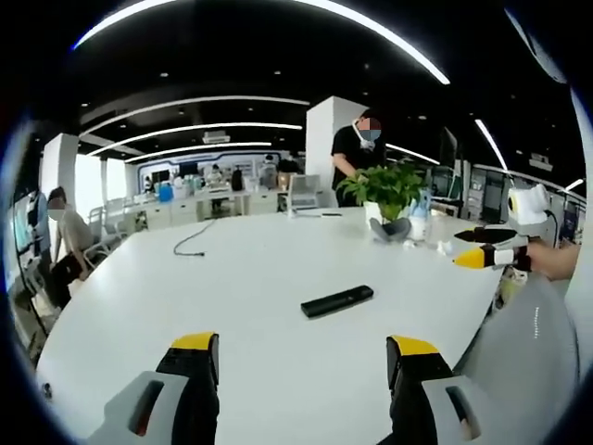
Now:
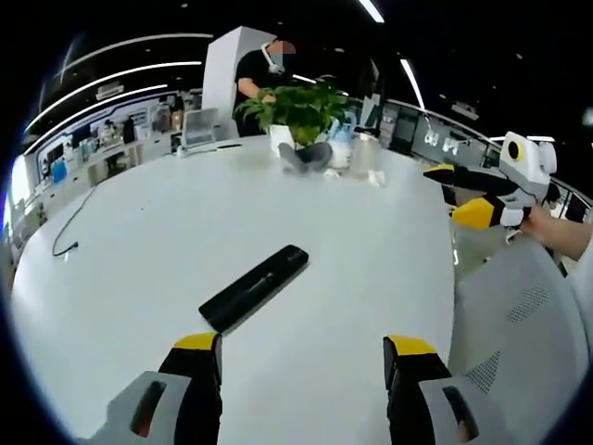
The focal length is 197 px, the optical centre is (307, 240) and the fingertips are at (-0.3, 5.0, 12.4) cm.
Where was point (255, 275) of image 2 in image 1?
[340, 295]
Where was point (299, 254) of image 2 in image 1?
[369, 291]
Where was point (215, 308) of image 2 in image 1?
[312, 305]
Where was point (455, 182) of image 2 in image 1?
[478, 241]
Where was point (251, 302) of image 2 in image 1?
[333, 308]
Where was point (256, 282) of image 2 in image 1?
[340, 299]
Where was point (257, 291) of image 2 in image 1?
[339, 304]
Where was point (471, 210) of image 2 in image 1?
[467, 256]
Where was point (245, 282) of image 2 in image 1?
[333, 297]
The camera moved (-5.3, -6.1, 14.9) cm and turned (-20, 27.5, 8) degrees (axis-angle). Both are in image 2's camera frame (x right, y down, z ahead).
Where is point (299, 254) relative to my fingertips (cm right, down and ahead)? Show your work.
Match in image 1: (369, 291)
Lens distortion: too large to triangulate
Estimated depth ≈ 25.6 cm
Right of the camera = (x − centre x) × depth / focal length = (299 − 307) × 25.6 / 197 = -1.0 cm
Down from the camera = (y − centre y) × depth / focal length = (254 − 240) × 25.6 / 197 = 1.8 cm
Offset = (right, down, depth) − fingertips = (-1.0, 1.8, 25.6) − (-0.3, 5.0, 12.4) = (-0.7, -3.2, 13.2) cm
Between the fingers? no
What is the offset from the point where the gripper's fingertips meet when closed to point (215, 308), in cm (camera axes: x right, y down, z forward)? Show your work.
Match in image 1: (312, 305)
Lens distortion: significant, but it mostly cancels in the depth
Without the rotation = (312, 305) rotated by (20, -27.5, -8) degrees = (218, 241)
Disparity in y = 241 − 308 = -67 px
Pixels from centre = 241 − 240 = 1 px
Depth = (focal length × move down − pixels from centre × move ahead) / disparity = (197 × (-6.1) − 1 × 14.9) / (-67) = (-1201.7 − 14.9) / (-67) = -1216.6 / (-67) = 18.2 cm
Right of the camera ≈ -9.7 cm
Down from the camera ≈ 7.1 cm
Offset = (right, down, depth) − fingertips = (-9.7, 7.1, 18.2) − (-0.3, 5.0, 12.4) = (-9.4, 2.1, 5.8) cm
Between the fingers? no
